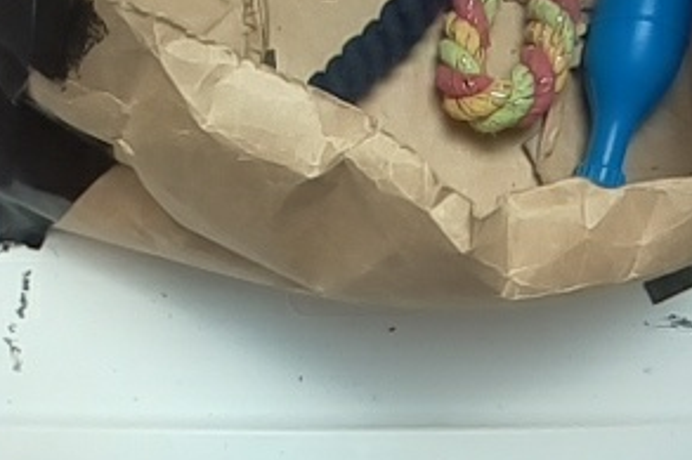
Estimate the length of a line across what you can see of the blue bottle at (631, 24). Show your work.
Real span ≈ 3.2 cm
Opposite edges: (594, 15), (688, 40)
Span in pixels = sqrt((688 - 594)^2 + (40 - 15)^2) = 97 px
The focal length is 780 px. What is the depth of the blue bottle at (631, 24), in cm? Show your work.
Depth = focal length * real span / span in pixels = 780 * 3.2 / 97 = 25.7 cm
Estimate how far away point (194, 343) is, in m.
0.276
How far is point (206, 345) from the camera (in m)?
0.275
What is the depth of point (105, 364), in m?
0.276
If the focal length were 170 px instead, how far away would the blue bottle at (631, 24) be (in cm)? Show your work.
Depth = focal length * real span / span in pixels = 170 * 3.2 / 97 = 5.6 cm
